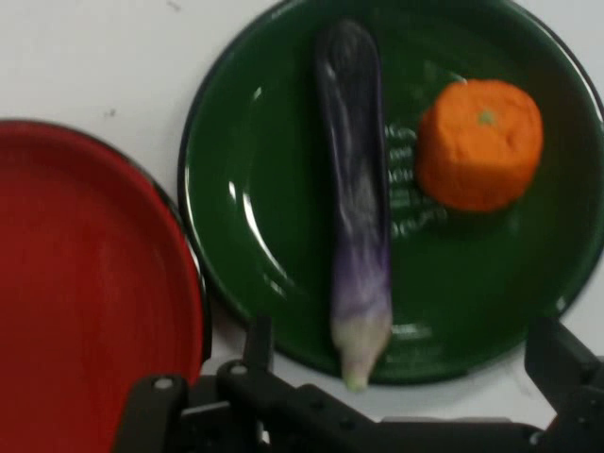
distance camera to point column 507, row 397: 29.1 centimeters
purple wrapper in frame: No
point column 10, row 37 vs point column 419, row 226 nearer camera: Point column 419, row 226
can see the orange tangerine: Yes
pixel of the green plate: column 256, row 237
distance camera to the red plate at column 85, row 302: 32.1 centimeters
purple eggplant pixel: column 357, row 208
